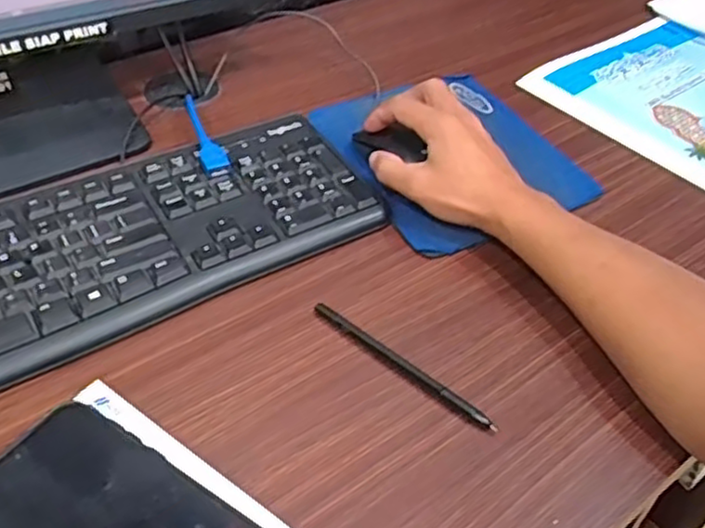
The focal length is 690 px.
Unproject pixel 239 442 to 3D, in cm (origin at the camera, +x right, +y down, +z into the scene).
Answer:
(-6.2, 9.9, 39.0)

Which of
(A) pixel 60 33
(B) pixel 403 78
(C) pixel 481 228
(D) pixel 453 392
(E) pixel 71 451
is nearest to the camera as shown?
(E) pixel 71 451

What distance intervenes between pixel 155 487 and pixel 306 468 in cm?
7.8

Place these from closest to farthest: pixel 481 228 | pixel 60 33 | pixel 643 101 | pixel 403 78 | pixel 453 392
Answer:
pixel 453 392 → pixel 481 228 → pixel 60 33 → pixel 643 101 → pixel 403 78

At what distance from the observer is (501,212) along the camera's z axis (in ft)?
1.521

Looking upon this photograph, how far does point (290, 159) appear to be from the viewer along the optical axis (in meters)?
0.544

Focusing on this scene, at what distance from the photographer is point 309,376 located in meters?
0.423

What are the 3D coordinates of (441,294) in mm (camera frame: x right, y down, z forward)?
(62, 21, 471)

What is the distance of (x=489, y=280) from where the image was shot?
47.8 centimetres

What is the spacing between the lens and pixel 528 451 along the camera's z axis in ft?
1.271

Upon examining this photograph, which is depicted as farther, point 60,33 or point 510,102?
point 510,102

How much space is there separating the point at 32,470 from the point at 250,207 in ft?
0.728

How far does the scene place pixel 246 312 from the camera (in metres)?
0.454

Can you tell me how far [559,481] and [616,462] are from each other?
0.038 metres

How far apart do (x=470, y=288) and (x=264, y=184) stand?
17.3 cm

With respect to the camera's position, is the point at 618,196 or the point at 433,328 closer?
the point at 433,328

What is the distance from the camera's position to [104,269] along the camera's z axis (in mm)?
458

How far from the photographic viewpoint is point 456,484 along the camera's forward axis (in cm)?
37.2

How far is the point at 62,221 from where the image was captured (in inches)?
19.36

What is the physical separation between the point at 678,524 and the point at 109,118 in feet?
3.265

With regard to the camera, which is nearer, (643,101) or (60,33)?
(60,33)

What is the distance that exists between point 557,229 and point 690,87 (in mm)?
341

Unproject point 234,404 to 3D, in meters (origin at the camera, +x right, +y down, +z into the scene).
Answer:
(-0.068, 0.082, 0.408)
